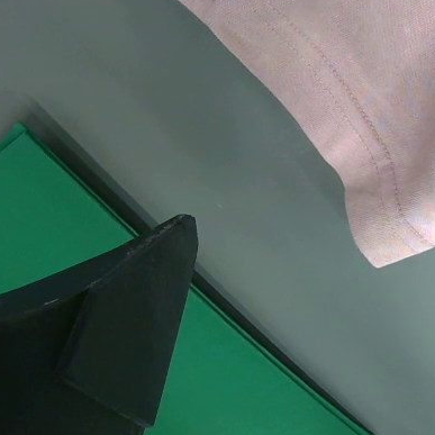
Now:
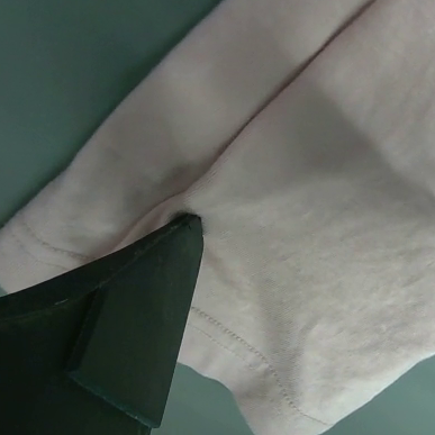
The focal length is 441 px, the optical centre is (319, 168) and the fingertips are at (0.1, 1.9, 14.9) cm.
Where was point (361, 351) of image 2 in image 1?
out of view
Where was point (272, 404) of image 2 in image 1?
[380, 201]
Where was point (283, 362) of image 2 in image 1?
[407, 158]
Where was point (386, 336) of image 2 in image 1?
out of view
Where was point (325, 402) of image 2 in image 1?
[433, 213]
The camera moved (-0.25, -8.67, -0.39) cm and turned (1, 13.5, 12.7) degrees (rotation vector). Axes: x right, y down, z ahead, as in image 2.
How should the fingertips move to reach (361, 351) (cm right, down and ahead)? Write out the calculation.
In image 1: out of view, so can't triangulate
Estimated depth ≈ 18.5 cm
Right of the camera = (x - centre x) · depth / focal length = (361 - 319) · 18.5 / 441 = 1.8 cm
Down from the camera = (y - centre y) · depth / focal length = (351 - 168) · 18.5 / 441 = 7.7 cm
From the fingertips = (right, down, depth) - fingertips = (1.8, 7.7, 18.5) - (0.1, 1.9, 14.9) = (1.7, 5.8, 3.6) cm
Between the fingers? no
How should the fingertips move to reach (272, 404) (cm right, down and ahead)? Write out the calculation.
In image 1: (380, 201)
Lens distortion: small
With the camera's turn undone = (380, 201) rotated by (-1, -13.5, -12.7) degrees = (283, 206)
Parallax in y = 206 - 404 = -198 px
Pixels from centre = 206 - 168 = 38 px
Depth = (focal length · move down - pixels from centre · move ahead) / parallax = (441 · (-8.67) - 38 · (-0.39)) / (-198) = (-3823.47 - (-14.82)) / (-198) = -3808.65 / (-198) = 19.2 cm
Right of the camera = (x - centre x) · depth / focal length = (272 - 319) · 19.2 / 441 = -2.0 cm
Down from the camera = (y - centre y) · depth / focal length = (404 - 168) · 19.2 / 441 = 10.3 cm
From the fingertips = (right, down, depth) - fingertips = (-2.0, 10.3, 19.2) - (0.1, 1.9, 14.9) = (-2.1, 8.4, 4.3) cm
Between the fingers? no
